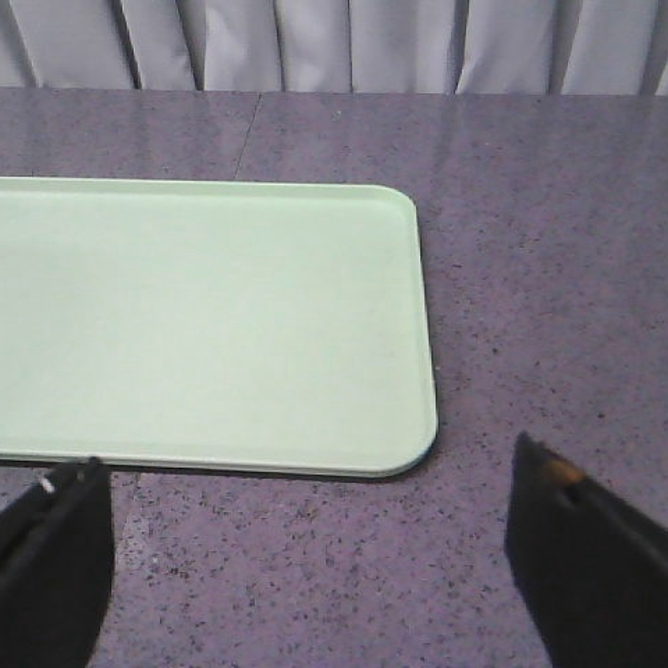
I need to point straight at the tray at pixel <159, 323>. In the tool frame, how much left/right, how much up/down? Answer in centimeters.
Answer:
left by 8.7, then down by 8.0
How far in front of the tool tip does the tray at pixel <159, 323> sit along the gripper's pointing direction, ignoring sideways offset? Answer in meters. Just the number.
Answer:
0.294
